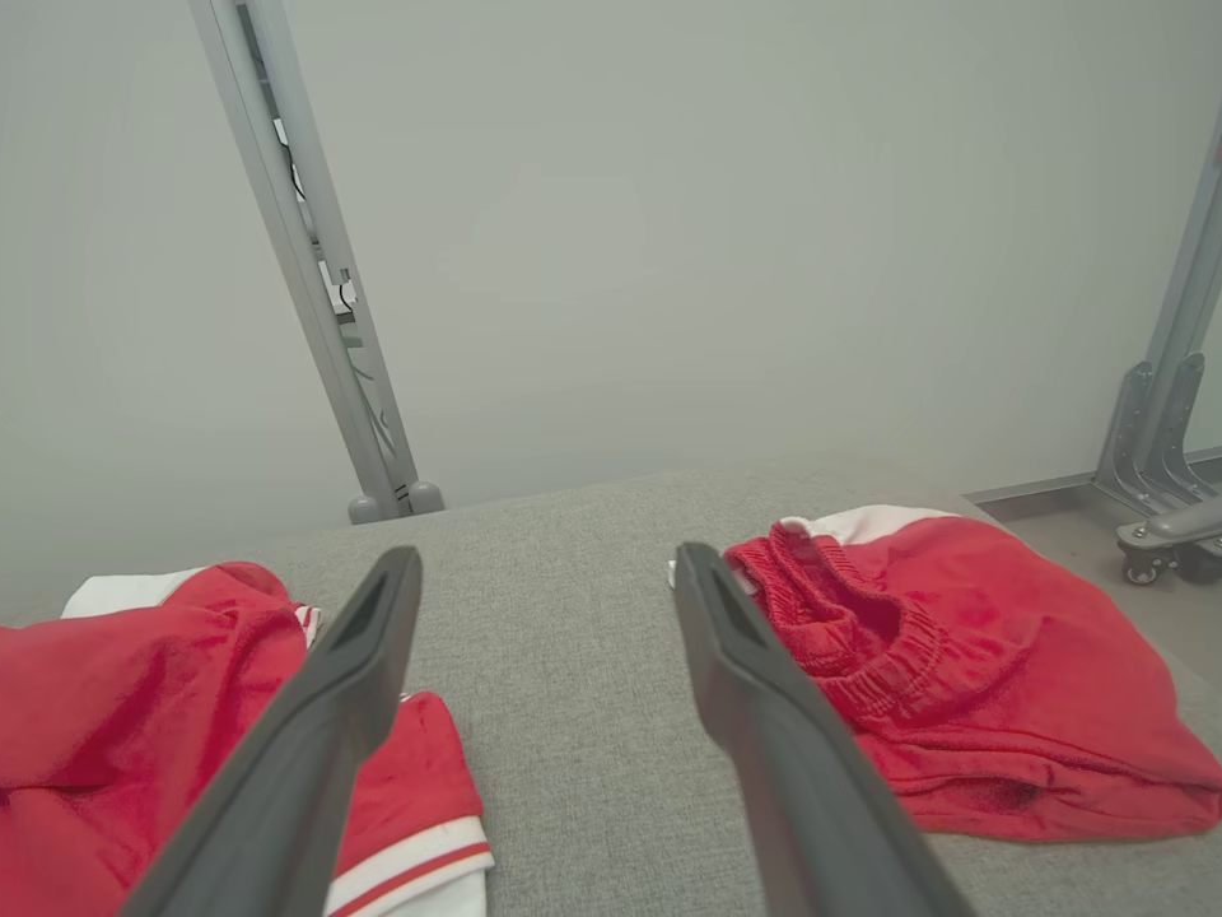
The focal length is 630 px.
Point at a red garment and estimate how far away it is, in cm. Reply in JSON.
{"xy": [990, 676], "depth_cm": 21.7}
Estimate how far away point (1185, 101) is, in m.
0.627
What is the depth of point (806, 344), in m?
0.743
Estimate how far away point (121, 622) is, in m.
0.276
